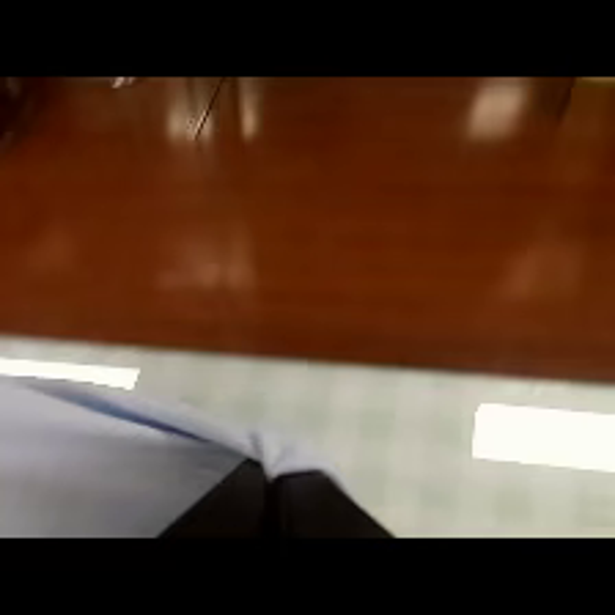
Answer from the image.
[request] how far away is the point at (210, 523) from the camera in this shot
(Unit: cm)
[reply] 13.7
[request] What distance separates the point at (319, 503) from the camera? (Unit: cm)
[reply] 14.9
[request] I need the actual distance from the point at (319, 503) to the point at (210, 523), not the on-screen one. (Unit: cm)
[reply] 2.8
